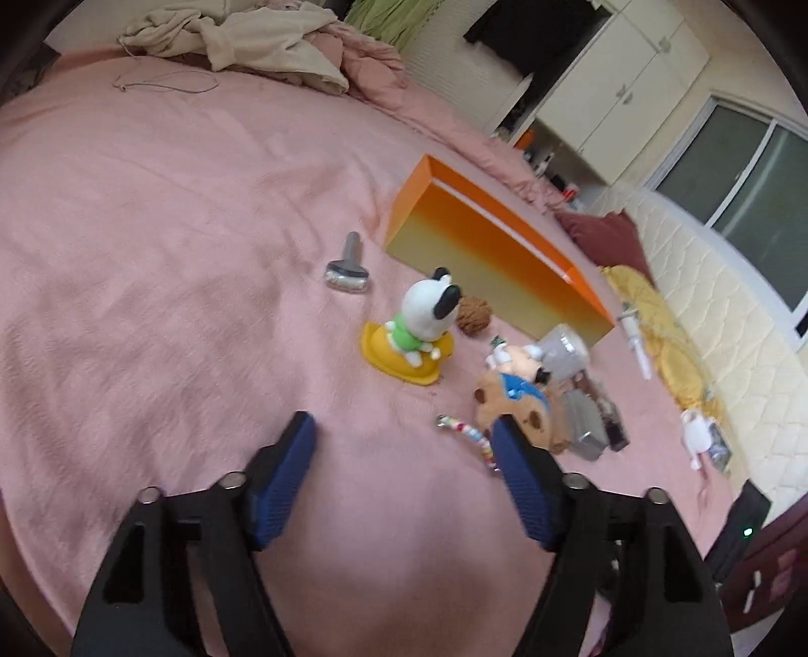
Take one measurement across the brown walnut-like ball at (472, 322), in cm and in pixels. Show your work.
True span ≈ 2.8 cm
Opposite edges: (469, 337), (479, 298)
Apparent span = √((479 - 469)² + (337 - 298)²) = 40 px
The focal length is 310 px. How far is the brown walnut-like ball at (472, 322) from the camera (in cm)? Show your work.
Depth = focal length · true span / apparent span = 310 · 2.8 / 40 = 21.7 cm
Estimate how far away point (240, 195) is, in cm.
17.2
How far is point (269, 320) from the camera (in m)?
0.133
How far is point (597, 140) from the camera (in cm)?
121.9
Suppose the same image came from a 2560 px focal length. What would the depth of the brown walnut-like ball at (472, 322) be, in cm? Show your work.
Depth = focal length · true span / apparent span = 2560 · 2.8 / 40 = 179.2 cm
